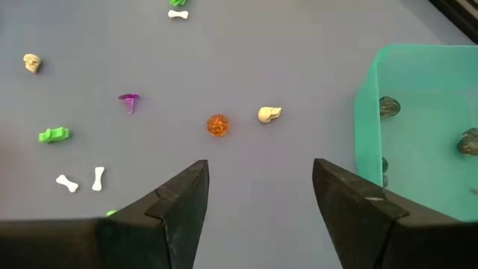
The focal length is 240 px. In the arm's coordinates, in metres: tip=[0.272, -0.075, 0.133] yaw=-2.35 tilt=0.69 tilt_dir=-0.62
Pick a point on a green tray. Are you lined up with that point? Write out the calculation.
Green tray: at (418, 119)
Where the gripper would land, going straight down: (267, 195)
Offset right in the image ≈ 0.154 m
Offset up in the image ≈ 0.073 m
Image right, in the arm's axes = (cos(yaw), sin(yaw)) = (cos(-2.35), sin(-2.35)) = (-0.703, -0.711)
Image up, in the arm's axes = (-sin(yaw), cos(yaw)) = (0.711, -0.703)
Move = offset right × image right + offset up × image up = 0.154 × (-0.703, -0.711) + 0.073 × (0.711, -0.703) = (-0.056, -0.161) m
Target = tip + move = (0.272, -0.075) + (-0.056, -0.161) = (0.216, -0.236) m
Length of the move = √((-0.056)² + (-0.161)²) = 0.170 m
Lined up (within 0.02 m)? 0.170 ≥ 0.02, so no
